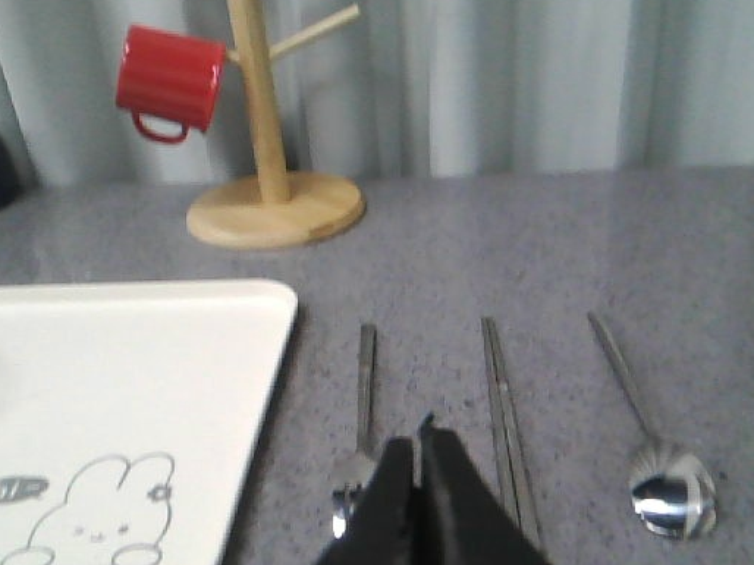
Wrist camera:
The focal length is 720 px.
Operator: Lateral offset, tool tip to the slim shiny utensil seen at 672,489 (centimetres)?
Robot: right: 11 cm
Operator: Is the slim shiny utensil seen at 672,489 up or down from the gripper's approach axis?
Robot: down
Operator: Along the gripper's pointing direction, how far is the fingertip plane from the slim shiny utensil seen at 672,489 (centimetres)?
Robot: 17 cm
